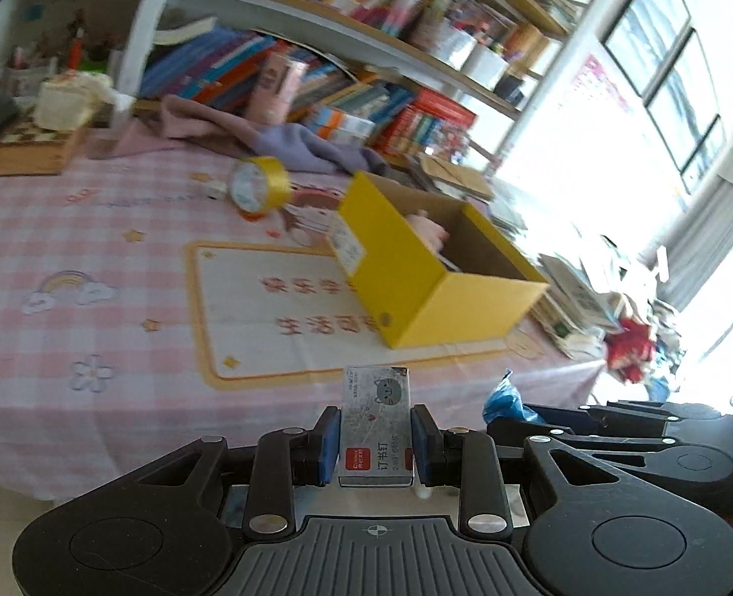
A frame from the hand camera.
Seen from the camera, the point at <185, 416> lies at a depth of 26.7 centimetres.
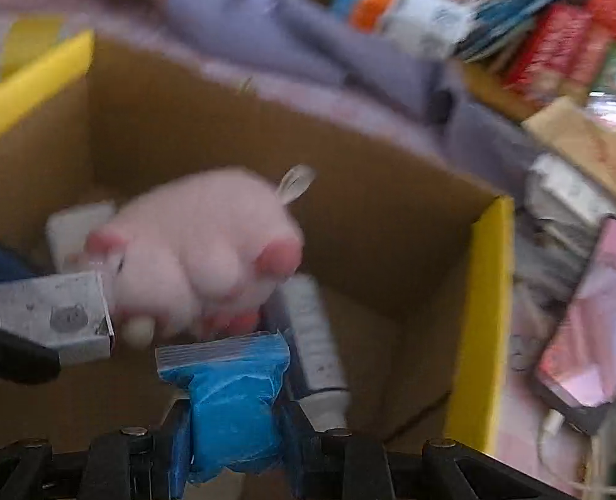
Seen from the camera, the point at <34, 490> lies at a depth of 6.4 centimetres.
